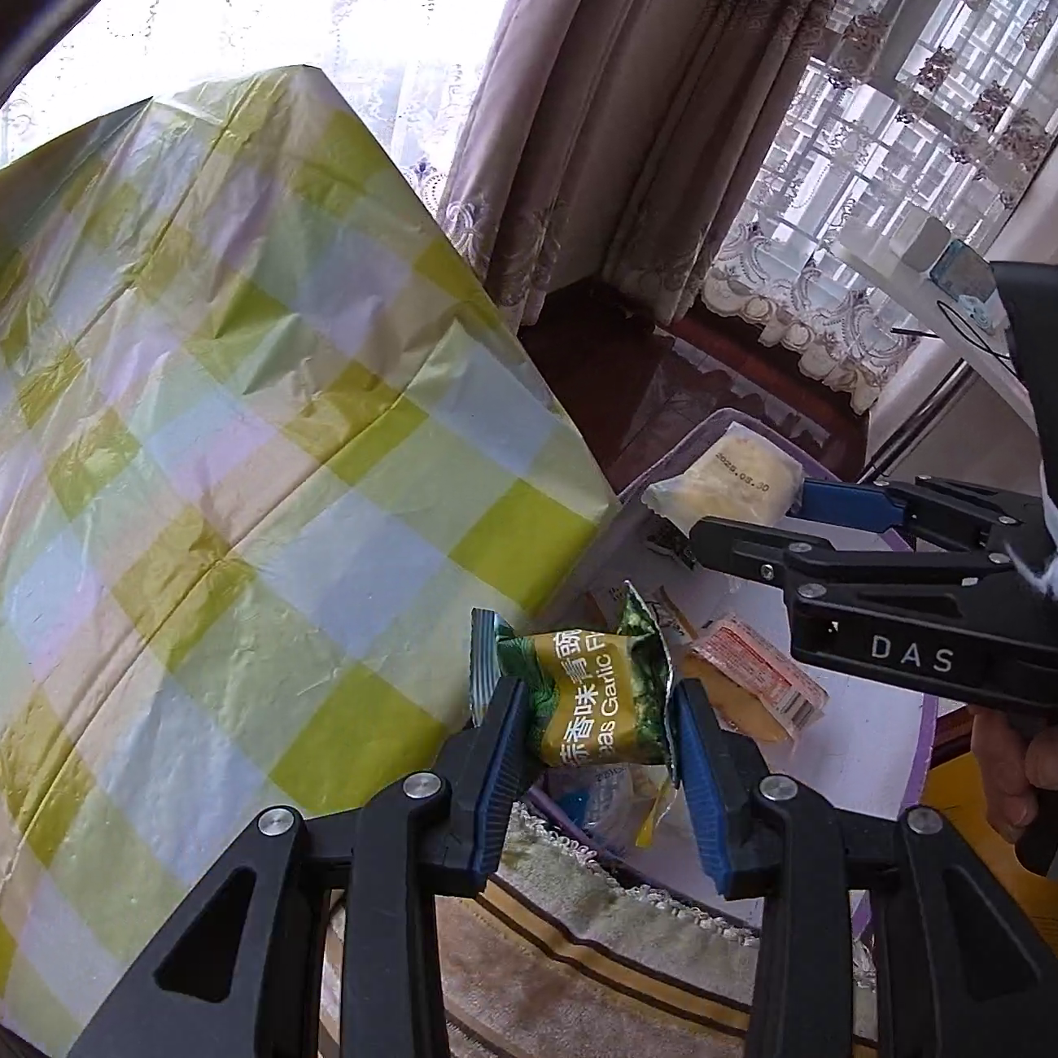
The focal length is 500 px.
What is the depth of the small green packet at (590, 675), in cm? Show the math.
Real size ≈ 5.3 cm
Opposite edges: (470, 675), (673, 675)
Apparent size = 673 - 470 = 203 px
Distance = focal length × real size / apparent size = 500 × 5.3 / 203 = 13.1 cm
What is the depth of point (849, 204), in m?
1.164
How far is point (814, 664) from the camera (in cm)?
11.9
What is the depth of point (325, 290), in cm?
21.1
